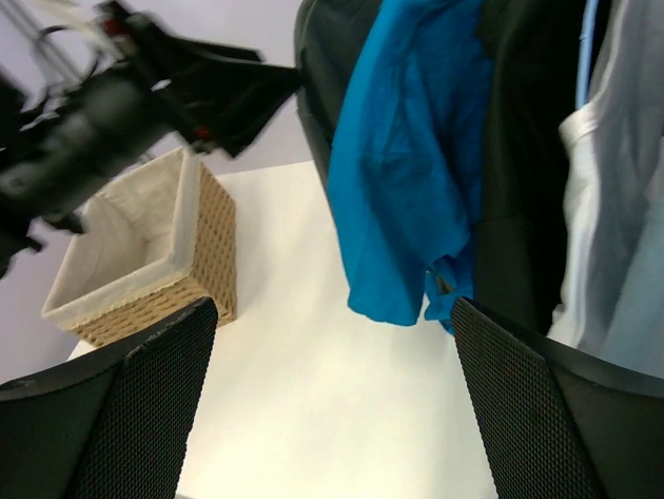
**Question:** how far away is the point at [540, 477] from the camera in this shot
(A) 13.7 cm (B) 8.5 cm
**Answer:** B

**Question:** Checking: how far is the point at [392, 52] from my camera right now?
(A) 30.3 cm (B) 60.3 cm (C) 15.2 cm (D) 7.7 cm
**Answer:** A

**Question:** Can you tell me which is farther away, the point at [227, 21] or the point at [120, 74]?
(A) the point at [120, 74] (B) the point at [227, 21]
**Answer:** B

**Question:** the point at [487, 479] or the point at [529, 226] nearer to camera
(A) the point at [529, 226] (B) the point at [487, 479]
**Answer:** A

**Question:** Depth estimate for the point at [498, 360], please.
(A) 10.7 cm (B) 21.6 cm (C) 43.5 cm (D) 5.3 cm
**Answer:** A

